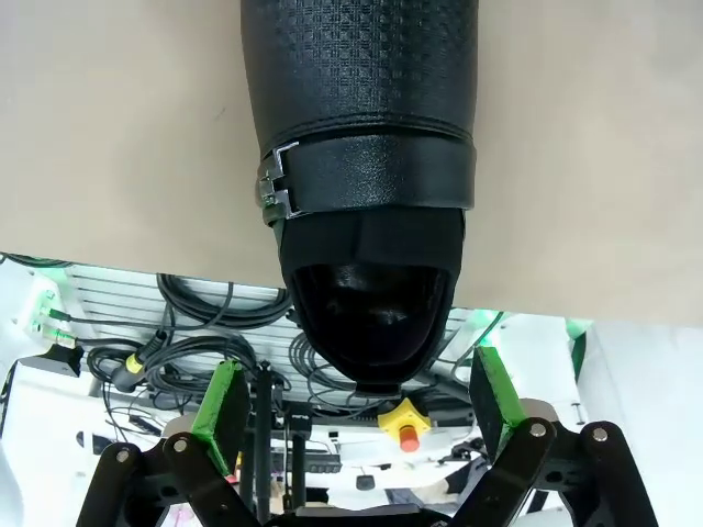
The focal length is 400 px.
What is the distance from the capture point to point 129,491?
0.248ft

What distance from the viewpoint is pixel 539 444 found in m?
0.08

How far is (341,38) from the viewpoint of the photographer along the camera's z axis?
0.10 m

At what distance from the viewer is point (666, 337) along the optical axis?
124.9 cm

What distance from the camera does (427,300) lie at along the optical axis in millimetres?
157

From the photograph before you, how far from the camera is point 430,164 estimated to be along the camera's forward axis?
0.11 m

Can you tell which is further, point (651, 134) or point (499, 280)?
point (499, 280)

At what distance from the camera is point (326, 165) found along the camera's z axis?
0.365ft

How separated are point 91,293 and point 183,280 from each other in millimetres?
170

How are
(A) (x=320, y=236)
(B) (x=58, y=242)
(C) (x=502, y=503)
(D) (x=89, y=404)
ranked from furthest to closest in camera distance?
1. (D) (x=89, y=404)
2. (B) (x=58, y=242)
3. (A) (x=320, y=236)
4. (C) (x=502, y=503)

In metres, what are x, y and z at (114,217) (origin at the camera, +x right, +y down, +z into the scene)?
(-0.155, -0.037, 0.225)

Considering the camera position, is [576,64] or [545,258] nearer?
[576,64]

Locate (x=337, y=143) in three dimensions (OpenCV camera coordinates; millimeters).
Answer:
(-4, -37, 108)

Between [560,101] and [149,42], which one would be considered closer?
[149,42]

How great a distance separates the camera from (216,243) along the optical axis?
0.811 ft

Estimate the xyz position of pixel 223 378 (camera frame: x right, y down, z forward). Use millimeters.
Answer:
(-42, 34, 121)

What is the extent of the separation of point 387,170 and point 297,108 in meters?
0.03

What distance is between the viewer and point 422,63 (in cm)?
10.3

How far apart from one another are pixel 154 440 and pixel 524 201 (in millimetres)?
904

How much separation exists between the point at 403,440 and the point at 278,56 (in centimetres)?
69.6

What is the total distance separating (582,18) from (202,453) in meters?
0.23

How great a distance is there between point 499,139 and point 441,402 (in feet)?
2.25

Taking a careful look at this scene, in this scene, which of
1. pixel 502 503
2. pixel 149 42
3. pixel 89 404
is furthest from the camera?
pixel 89 404
